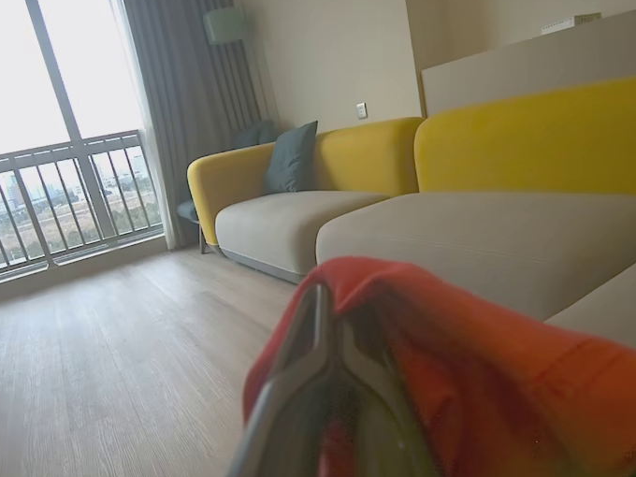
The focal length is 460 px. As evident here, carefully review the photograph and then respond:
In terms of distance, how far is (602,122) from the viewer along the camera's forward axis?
1248mm

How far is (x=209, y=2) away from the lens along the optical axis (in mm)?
3522

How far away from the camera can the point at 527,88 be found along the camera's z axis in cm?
171.8

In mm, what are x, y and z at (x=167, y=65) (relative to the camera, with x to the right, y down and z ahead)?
(-1100, -1262, 3420)

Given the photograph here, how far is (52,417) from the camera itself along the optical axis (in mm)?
1464

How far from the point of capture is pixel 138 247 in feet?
11.38

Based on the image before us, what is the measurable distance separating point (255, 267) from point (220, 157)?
0.79 meters

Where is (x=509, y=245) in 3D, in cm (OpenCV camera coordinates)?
(44.3, 1.7, 103.5)

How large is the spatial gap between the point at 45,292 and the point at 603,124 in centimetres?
330.0

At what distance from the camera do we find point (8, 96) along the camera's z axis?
10.336 feet

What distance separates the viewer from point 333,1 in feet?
8.74

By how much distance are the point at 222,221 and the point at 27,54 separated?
188.6 cm

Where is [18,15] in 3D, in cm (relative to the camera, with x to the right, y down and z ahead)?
(-200.7, -149.4, 313.9)

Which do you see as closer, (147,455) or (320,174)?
(147,455)

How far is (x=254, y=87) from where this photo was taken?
3.73 m

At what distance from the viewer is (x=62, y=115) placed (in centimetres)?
331.3

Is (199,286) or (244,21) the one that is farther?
(244,21)

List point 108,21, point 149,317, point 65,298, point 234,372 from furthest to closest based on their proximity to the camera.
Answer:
point 108,21
point 65,298
point 149,317
point 234,372

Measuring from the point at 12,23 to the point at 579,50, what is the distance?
11.282 feet

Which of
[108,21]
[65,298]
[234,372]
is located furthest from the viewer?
[108,21]

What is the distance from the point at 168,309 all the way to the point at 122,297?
1.732 feet

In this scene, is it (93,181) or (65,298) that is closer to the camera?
(65,298)

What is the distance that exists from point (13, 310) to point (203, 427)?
2.21 m
